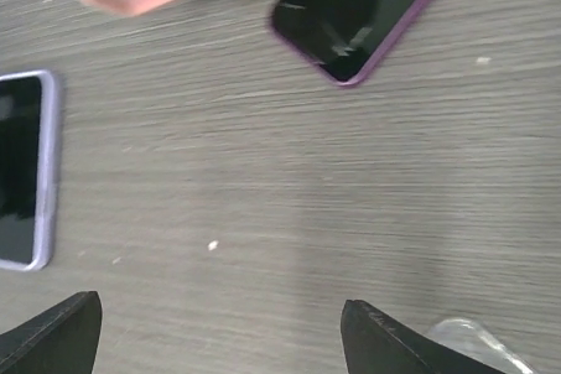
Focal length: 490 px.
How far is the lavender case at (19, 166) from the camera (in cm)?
37.6
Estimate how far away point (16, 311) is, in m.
0.395
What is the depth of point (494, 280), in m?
0.225
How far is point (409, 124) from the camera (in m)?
0.243
